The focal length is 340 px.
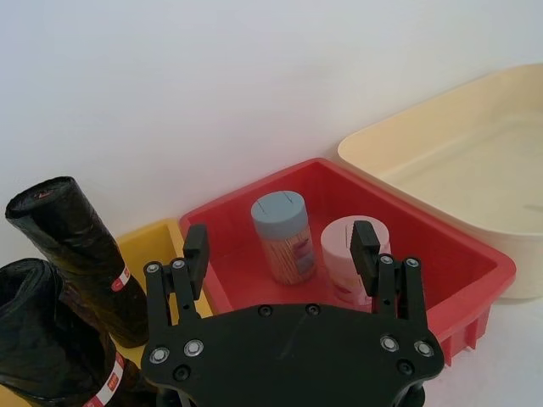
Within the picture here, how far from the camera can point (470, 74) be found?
485 mm

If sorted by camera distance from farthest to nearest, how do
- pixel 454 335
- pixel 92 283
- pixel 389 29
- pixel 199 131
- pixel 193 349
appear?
pixel 389 29 > pixel 199 131 > pixel 92 283 > pixel 454 335 > pixel 193 349

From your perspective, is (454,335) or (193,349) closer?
(193,349)

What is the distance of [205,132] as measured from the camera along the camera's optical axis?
344mm

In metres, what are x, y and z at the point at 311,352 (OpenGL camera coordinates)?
(0.012, -0.045, -0.101)

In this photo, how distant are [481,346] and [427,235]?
0.092 m

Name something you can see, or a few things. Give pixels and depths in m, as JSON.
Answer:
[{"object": "garbage bag", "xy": [64, 234], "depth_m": 0.235}]

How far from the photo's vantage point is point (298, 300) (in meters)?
0.317

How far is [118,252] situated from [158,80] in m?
0.160

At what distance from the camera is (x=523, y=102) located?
499 millimetres

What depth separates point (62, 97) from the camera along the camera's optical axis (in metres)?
0.276

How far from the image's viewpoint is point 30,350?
0.470 ft

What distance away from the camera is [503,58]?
0.503m

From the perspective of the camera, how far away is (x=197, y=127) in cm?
33.9

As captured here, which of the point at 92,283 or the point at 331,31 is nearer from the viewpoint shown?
the point at 92,283

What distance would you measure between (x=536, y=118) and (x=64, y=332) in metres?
0.631

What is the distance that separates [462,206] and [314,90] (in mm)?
217

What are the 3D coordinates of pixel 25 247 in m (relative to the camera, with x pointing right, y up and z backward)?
(-0.221, -0.038, -0.298)
